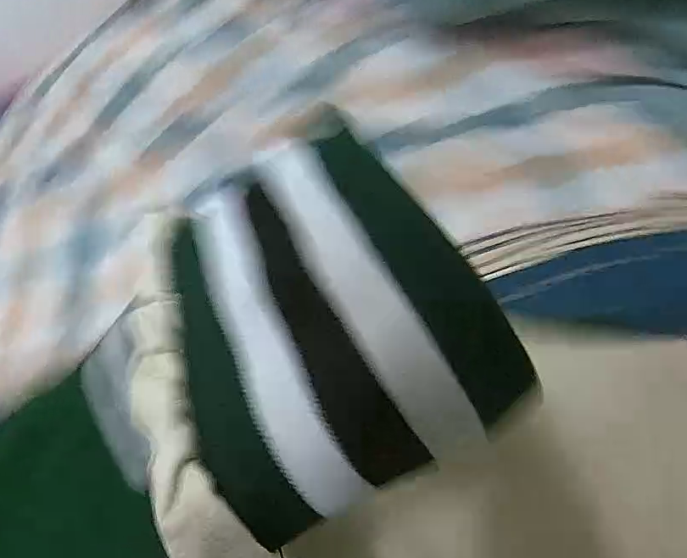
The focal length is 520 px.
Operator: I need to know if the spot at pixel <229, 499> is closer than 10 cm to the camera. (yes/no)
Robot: Yes
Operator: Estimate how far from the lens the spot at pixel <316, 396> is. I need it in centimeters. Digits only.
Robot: 6.9
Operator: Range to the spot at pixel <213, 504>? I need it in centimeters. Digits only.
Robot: 7.4
